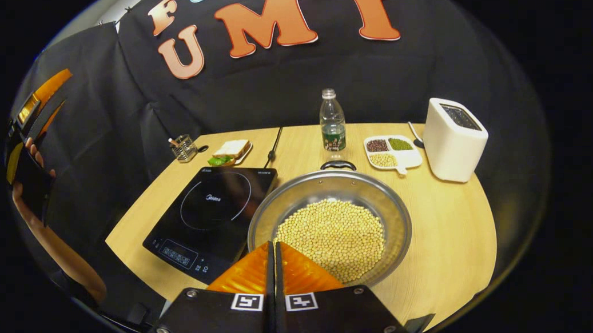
Can you measure the point at 135,134 to the point at 197,292?
A: 177.5 centimetres
B: 274.2 centimetres
C: 423.5 centimetres
D: 114.9 centimetres
Answer:
D: 114.9 centimetres
At what distance from the camera does the point at 197,292 appear?
A: 3.6 centimetres
B: 5.3 centimetres
Answer:
B: 5.3 centimetres
how far between the point at 166,80 and the point at 298,268
A: 1014.5 centimetres
B: 466.3 centimetres
C: 214.3 centimetres
D: 98.5 centimetres
Answer:
D: 98.5 centimetres
what depth is the point at 166,96 at
A: 35.2 centimetres
B: 70.6 centimetres
C: 49.8 centimetres
D: 24.8 centimetres
Answer:
B: 70.6 centimetres
Say how far the point at 163,105 is from the point at 166,96.
A: 5.5 centimetres
B: 2.8 centimetres
C: 10.9 centimetres
Answer:
A: 5.5 centimetres
